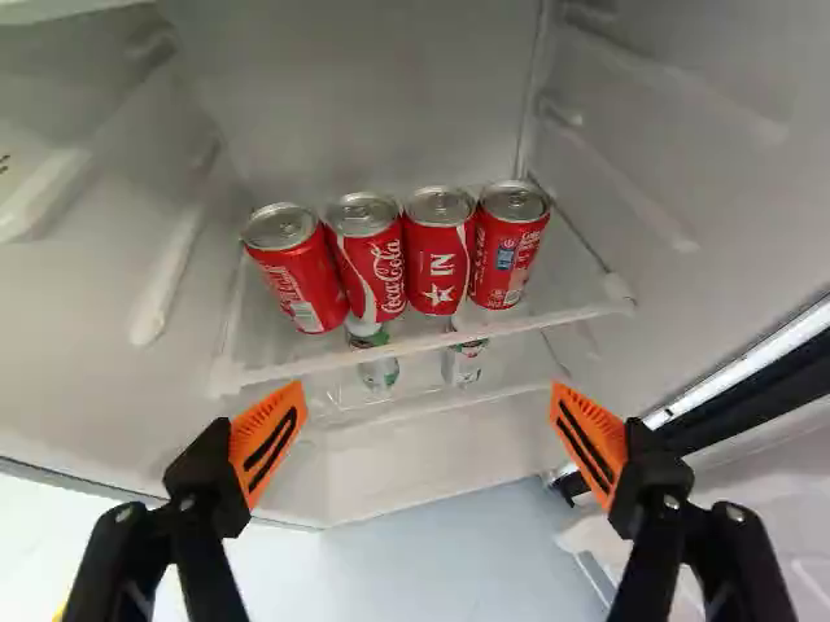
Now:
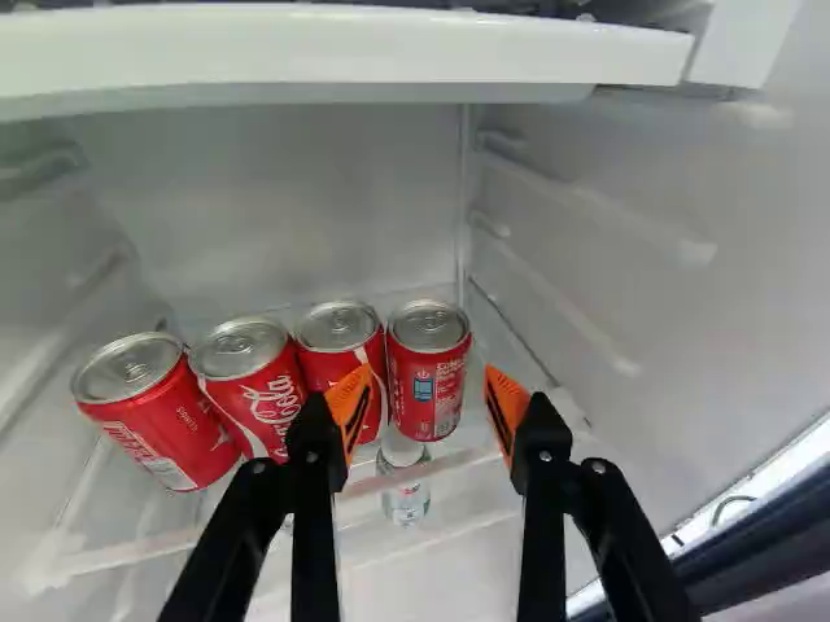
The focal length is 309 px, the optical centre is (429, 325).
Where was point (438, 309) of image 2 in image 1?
[520, 189]
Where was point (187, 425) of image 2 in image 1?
[322, 277]
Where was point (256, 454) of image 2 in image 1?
[367, 308]
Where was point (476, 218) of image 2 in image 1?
[544, 105]
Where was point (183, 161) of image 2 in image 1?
[266, 41]
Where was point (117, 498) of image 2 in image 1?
[251, 345]
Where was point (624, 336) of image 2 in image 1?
[686, 216]
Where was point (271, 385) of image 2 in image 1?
[389, 246]
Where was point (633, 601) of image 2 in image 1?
on the gripper
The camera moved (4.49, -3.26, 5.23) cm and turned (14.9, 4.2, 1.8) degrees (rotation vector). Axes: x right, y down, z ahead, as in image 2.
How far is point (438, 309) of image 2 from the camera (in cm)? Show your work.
In image 1: (520, 189)
Lens distortion: small
Without the rotation = (520, 189) rotated by (-14.9, -4.2, -1.8) degrees = (487, 276)
Shift in x = 487 − 438 = 49 px
Pixels from centre = 487 − 429 = 58 px
Depth = (focal length × move right − pixels from centre × move ahead) / shift = (309 × 4.49 − 58 × 5.23) / 49 = (1387.41 − 303.34) / 49 = 1084.07 / 49 = 22.1 cm
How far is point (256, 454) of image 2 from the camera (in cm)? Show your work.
In image 1: (367, 308)
Lens distortion: small
Without the rotation = (367, 308) rotated by (-14.9, -4.2, -1.8) degrees = (342, 392)
Shift in x = 342 − 256 = 86 px
Pixels from centre = 342 − 429 = -87 px
Depth = (focal length × move right − pixels from centre × move ahead) / shift = (309 × 4.49 − (-87) × 5.23) / 86 = (1387.41 − (-455.01)) / 86 = 1842.42 / 86 = 21.4 cm
